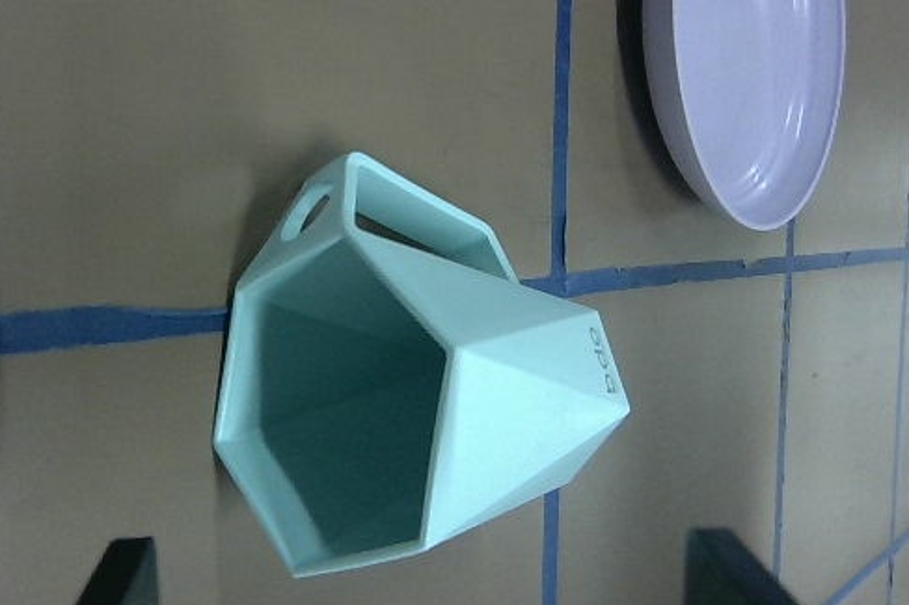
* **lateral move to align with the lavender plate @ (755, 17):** right: 0.20 metres
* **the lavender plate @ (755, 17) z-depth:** 0.45 metres
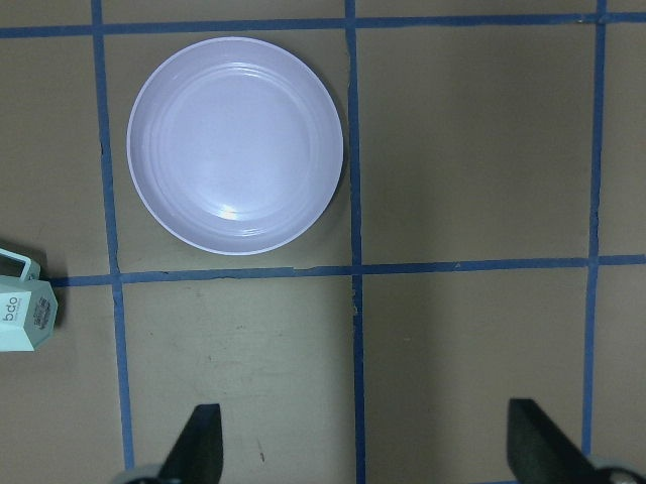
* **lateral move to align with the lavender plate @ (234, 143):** left: 0.10 metres
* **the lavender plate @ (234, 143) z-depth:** 0.45 metres
